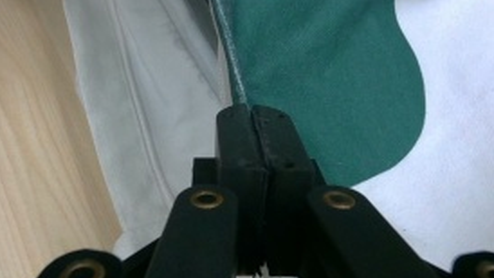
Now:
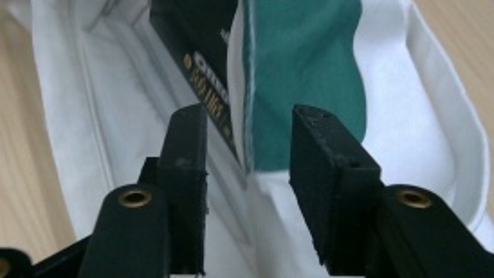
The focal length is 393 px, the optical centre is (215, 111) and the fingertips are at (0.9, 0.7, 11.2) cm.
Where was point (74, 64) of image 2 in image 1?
[106, 18]
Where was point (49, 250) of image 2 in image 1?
[88, 225]
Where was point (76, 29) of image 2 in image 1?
out of view
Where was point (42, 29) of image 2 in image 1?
out of view
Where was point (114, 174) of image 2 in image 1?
[154, 142]
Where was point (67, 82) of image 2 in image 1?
[99, 39]
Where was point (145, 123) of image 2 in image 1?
[186, 83]
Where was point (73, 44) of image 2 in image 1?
out of view
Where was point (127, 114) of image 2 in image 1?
[165, 74]
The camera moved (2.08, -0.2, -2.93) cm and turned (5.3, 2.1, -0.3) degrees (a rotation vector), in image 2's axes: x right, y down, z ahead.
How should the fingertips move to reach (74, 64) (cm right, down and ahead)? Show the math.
Same point in image 1: (106, 18)
Lens distortion: small
With the camera's turn undone = (106, 18) rotated by (-5.3, -2.1, 0.3) degrees = (93, 54)
Shift in x = 93 - 74 = 19 px
Pixels from centre = 93 - 215 = -122 px
Depth = (focal length · move right - pixels from centre · move ahead) / shift = (393 · 2.08 - (-122) · (-2.93)) / 19 = (817.44 - 357.46) / 19 = 459.98 / 19 = 24.2 cm
Right of the camera = (x - centre x) · depth / focal length = (74 - 215) · 24.2 / 393 = -8.7 cm
Down from the camera = (y - centre y) · depth / focal length = (64 - 111) · 24.2 / 393 = -2.9 cm
Offset = (right, down, depth) - fingertips = (-8.7, -2.9, 24.2) - (0.9, 0.7, 11.2) = (-9.6, -3.6, 13.0) cm
Would closing now pinch that exact spot? no
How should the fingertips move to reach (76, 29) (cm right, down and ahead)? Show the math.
Same point in image 1: out of view, so can't triangulate
Depth by eye ≈ 25.8 cm
Right of the camera = (x - centre x) · depth / focal length = (76 - 215) · 25.8 / 393 = -9.1 cm
Down from the camera = (y - centre y) · depth / focal length = (29 - 111) · 25.8 / 393 = -5.4 cm
Offset = (right, down, depth) - fingertips = (-9.1, -5.4, 25.8) - (0.9, 0.7, 11.2) = (-10.0, -6.1, 14.6) cm
Would closing now pinch that exact spot? no
